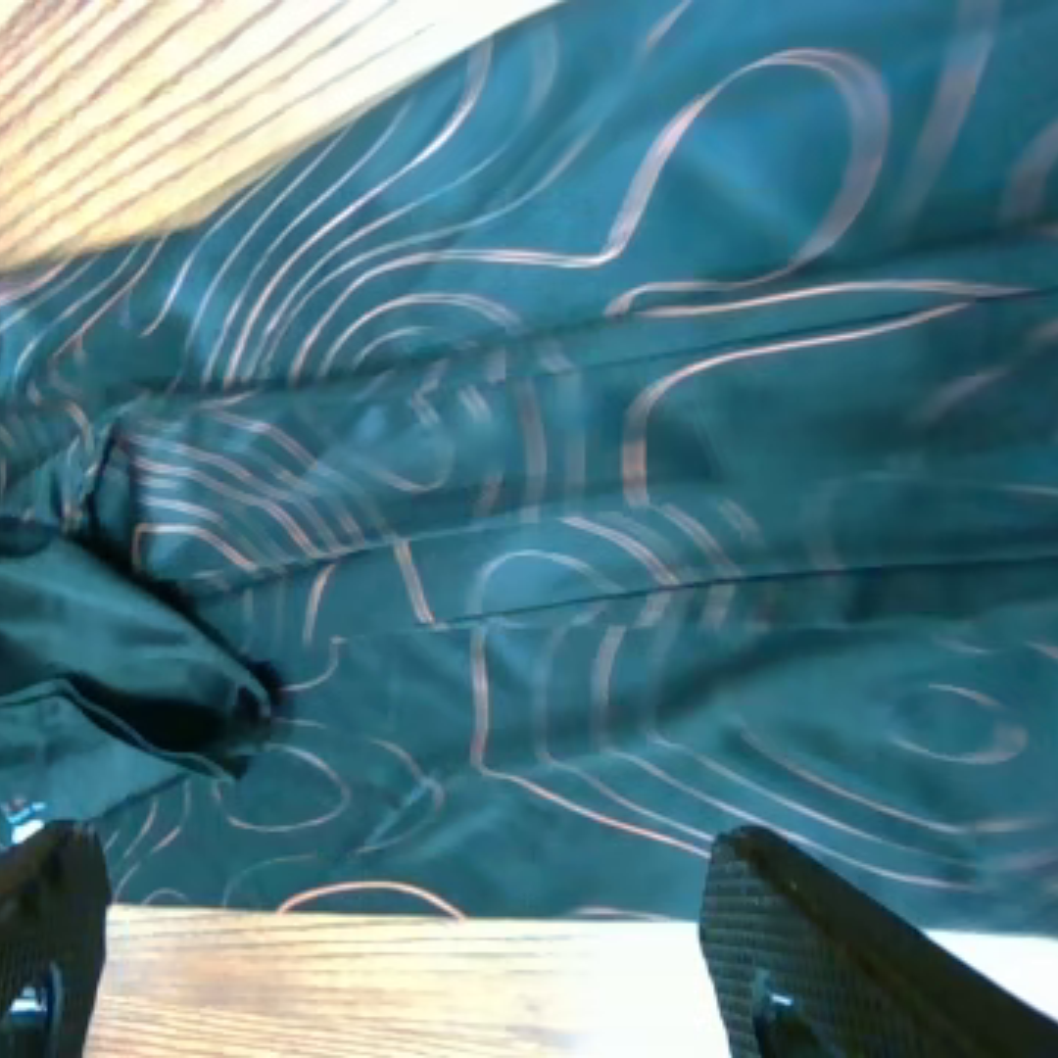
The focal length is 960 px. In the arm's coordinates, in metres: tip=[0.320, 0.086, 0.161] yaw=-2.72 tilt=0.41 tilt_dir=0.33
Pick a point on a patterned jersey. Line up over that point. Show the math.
Patterned jersey: at (794, 442)
Spot straight below the gripper: (668, 441)
Offset right in the image: about 0.028 m
Offset up in the image: about 0.003 m
Image right, in the arm's axes = (cos(yaw), sin(yaw)) = (cos(-2.72), sin(-2.72)) = (-0.912, -0.409)
Image up, in the arm's axes = (-sin(yaw), cos(yaw)) = (0.409, -0.912)
Move = offset right * image right + offset up * image up = 0.028 * (-0.912, -0.409) + 0.003 * (0.409, -0.912) = (-0.024, -0.014) m
Goal = tip + move = (0.320, 0.086) + (-0.024, -0.014) = (0.296, 0.072) m
Distance to move = sqrt((-0.024)^2 + (-0.014)^2) = 0.028 m
Lined up before the move (within 0.02 m)? 0.028 >= 0.02, so no
